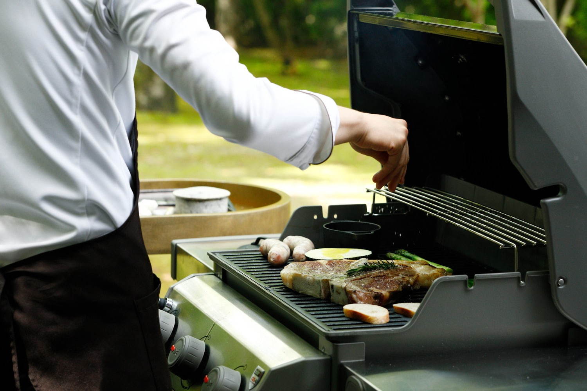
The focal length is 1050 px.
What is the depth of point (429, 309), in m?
1.70
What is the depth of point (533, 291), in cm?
175.7
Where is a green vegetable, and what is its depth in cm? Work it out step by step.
Pixel: (414, 258)
Edge pixels: (387, 252), (452, 269)
Span in the image = sqrt((452 - 387)**2 + (269 - 252)**2) = 67 px
True span ~ 13.4 cm
Depth = focal length * true span / span in the image = 1050 * 13.4 / 67 = 210.0 cm
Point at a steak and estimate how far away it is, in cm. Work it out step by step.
Pixel: (357, 284)
Edge pixels: (282, 279), (448, 273)
Span in the image = sqrt((448 - 282)**2 + (279 - 273)**2) = 166 px
True span ~ 29.8 cm
Depth = focal length * true span / span in the image = 1050 * 29.8 / 166 = 188.5 cm
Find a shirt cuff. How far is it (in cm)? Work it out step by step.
Pixel: (323, 128)
Edge pixels: (319, 164), (327, 96)
Span in the image = sqrt((327 - 319)**2 + (164 - 96)**2) = 68 px
True span ~ 10.7 cm
Depth = focal length * true span / span in the image = 1050 * 10.7 / 68 = 165.2 cm
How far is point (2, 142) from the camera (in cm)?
162.8
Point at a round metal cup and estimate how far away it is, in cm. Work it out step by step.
Pixel: (352, 234)
Edge pixels: (323, 233), (379, 236)
Span in the image = sqrt((379 - 323)**2 + (236 - 233)**2) = 56 px
True span ~ 11.4 cm
Depth = focal length * true span / span in the image = 1050 * 11.4 / 56 = 213.8 cm
